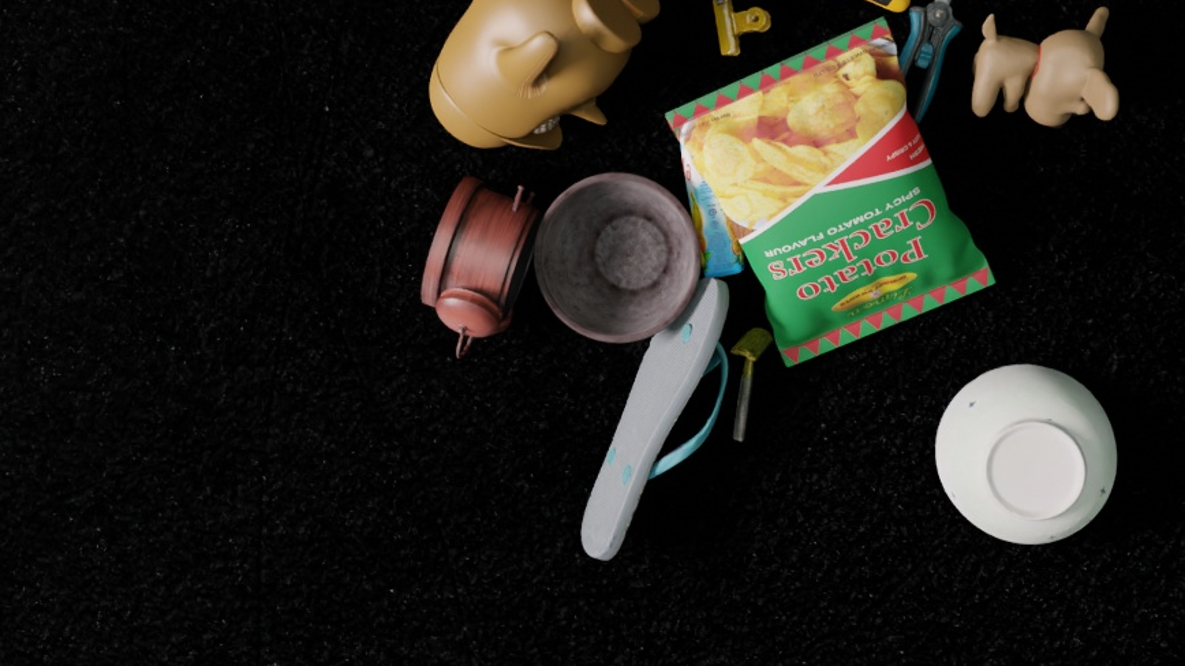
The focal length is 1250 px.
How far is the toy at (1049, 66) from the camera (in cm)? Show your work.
Opposite edges: (971, 96), (1119, 97)
Actual span across the line of sight ≈ 12.3 cm
Span in the image = √((1119 - 971)² + (97 - 96)²) = 148 px
Depth = focal length · actual span / span in the image = 1250 · 12.3 / 148 = 103.9 cm
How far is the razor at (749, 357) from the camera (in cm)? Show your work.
Opposite edges: (764, 328), (734, 440)
Actual span across the line of sight ≈ 10.2 cm
Span in the image = √((764 - 734)² + (440 - 328)²) = 116 px
Depth = focal length · actual span / span in the image = 1250 · 10.2 / 116 = 109.9 cm
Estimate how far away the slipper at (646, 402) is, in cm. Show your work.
Opposite edges: (718, 280), (583, 552)
Actual span across the line of sight ≈ 26.6 cm
Span in the image = √((718 - 583)² + (552 - 280)²) = 304 px
Depth = focal length · actual span / span in the image = 1250 · 26.6 / 304 = 109.4 cm
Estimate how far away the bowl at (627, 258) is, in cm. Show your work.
Opposite edges: (617, 172), (617, 344)
Actual span across the line of sight ≈ 15.1 cm
Span in the image = 344 - 172 = 172 px
Depth = focal length · actual span / span in the image = 1250 · 15.1 / 172 = 109.7 cm
